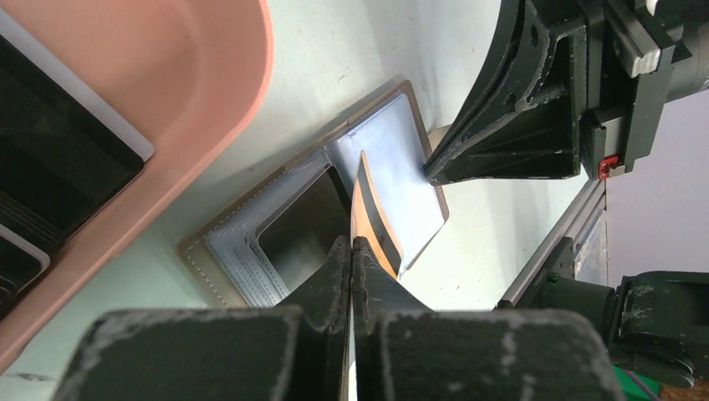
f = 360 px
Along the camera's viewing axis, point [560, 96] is 15 cm out.
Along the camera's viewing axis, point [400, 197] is 21 cm out.
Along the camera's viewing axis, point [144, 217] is 9 cm out.
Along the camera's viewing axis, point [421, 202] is 23 cm out.
